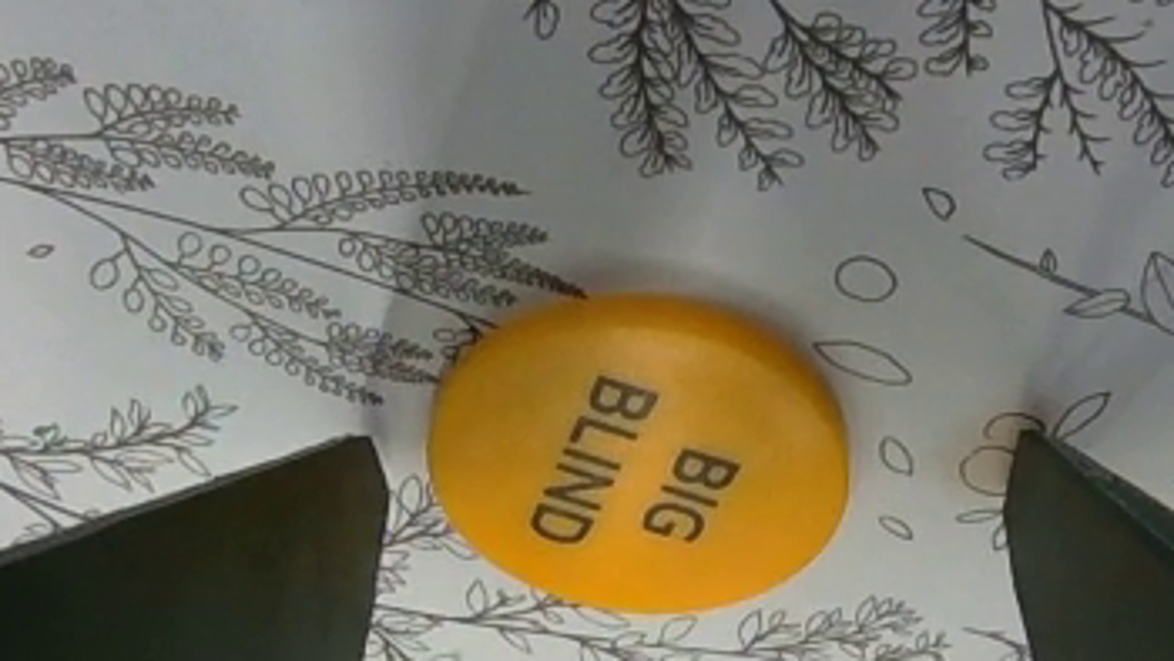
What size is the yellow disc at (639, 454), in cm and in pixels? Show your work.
Actual size: about 4.7 cm
Opposite edges: (431, 454), (843, 454)
Size in the image = 843 - 431 = 412 px
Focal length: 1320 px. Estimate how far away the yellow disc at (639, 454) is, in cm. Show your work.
Depth = focal length * actual size / size in the image = 1320 * 4.7 / 412 = 15.1 cm
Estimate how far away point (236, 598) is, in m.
0.105
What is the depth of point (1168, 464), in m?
0.150
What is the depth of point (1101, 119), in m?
0.122
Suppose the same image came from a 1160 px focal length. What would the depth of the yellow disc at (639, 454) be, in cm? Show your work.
Depth = focal length * actual size / size in the image = 1160 * 4.7 / 412 = 13.2 cm
